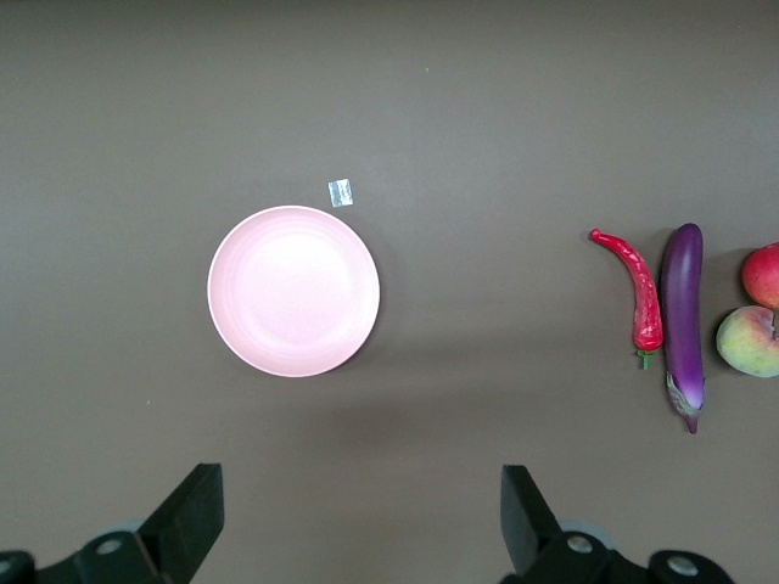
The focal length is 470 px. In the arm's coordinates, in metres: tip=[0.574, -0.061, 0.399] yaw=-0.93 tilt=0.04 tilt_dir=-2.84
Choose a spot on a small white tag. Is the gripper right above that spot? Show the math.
Small white tag: at (338, 187)
Spot straight below the gripper: (388, 308)
Offset right in the image ~ -0.055 m
Offset up in the image ~ 0.143 m
Image right, in the arm's axes = (cos(yaw), sin(yaw)) = (cos(-0.93), sin(-0.93)) = (0.598, -0.802)
Image up, in the arm's axes = (-sin(yaw), cos(yaw)) = (0.802, 0.598)
Move = offset right * image right + offset up * image up = -0.055 * (0.598, -0.802) + 0.143 * (0.802, 0.598) = (0.082, 0.130) m
New position = tip + move = (0.574, -0.061) + (0.082, 0.130) = (0.656, 0.069) m
Distance to move = sqrt(0.082**2 + 0.130**2) = 0.154 m
Lined up (within 0.02 m)? 0.154 >= 0.02, so no
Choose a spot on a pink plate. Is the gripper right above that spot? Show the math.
Pink plate: at (293, 279)
Spot straight below the gripper: (388, 308)
Offset right in the image ~ -0.111 m
Offset up in the image ~ 0.038 m
Image right, in the arm's axes = (cos(yaw), sin(yaw)) = (cos(-0.93), sin(-0.93)) = (0.598, -0.802)
Image up, in the arm's axes = (-sin(yaw), cos(yaw)) = (0.802, 0.598)
Move = offset right * image right + offset up * image up = -0.111 * (0.598, -0.802) + 0.038 * (0.802, 0.598) = (-0.036, 0.112) m
New position = tip + move = (0.574, -0.061) + (-0.036, 0.112) = (0.538, 0.051) m
Distance to move = sqrt((-0.036)**2 + 0.112**2) = 0.118 m
Lined up (within 0.02 m)? 0.118 >= 0.02, so no
